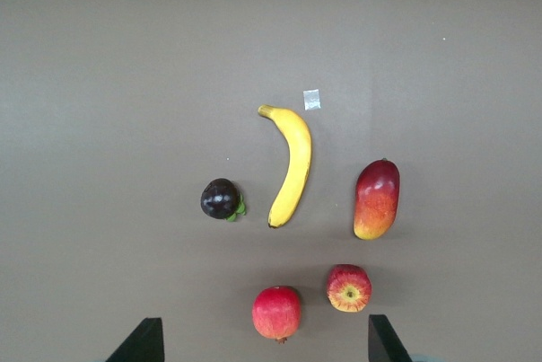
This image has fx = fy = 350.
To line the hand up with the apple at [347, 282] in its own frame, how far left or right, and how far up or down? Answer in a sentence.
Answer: To line the gripper up with the apple at [347, 282] in its own frame, it should move 93 mm to the right and 96 mm down.
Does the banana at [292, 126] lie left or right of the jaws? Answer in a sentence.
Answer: To line up with the banana at [292, 126], the gripper must shift right.
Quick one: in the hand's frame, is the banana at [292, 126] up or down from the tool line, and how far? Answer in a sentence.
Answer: The up/down move of the end effector in its own frame that lines it up with the banana at [292, 126] is 129 mm up.
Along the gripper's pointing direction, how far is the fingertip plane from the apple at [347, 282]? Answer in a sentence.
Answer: For the fingertips to be even with the apple at [347, 282], the arm must advance 329 mm.
